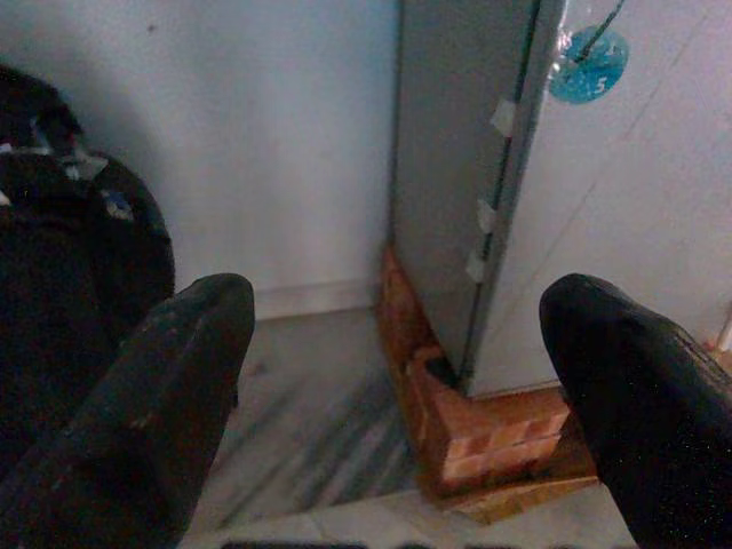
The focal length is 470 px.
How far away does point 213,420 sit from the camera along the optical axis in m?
0.078

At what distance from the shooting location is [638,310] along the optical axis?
7.6 cm

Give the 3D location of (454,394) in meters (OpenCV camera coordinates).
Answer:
(0.137, 0.187, 0.752)

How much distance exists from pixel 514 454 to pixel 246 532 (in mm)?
465

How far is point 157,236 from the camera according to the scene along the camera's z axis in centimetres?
64.4

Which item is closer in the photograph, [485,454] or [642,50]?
[642,50]

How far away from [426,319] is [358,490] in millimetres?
328

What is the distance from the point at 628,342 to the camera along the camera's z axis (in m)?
0.072

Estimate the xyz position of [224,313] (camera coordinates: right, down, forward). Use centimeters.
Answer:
(-2.5, 0.6, 8.2)

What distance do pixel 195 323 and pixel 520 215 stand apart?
47.9 cm

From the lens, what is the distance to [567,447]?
824 millimetres

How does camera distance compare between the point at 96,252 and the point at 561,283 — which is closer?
the point at 561,283

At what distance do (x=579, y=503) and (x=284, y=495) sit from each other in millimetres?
516

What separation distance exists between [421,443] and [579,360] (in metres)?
0.808

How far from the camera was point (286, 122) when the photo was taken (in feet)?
2.864

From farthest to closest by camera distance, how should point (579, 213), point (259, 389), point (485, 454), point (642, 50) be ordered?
point (259, 389)
point (485, 454)
point (579, 213)
point (642, 50)

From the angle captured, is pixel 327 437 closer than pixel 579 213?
No

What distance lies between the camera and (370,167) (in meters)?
0.962

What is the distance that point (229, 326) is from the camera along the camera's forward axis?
8.4cm

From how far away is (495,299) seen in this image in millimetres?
580

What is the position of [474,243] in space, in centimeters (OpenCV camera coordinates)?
(13.2, -4.4, 59.0)

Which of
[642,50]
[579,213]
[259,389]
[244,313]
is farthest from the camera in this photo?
[259,389]

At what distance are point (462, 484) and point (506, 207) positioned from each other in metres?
0.509
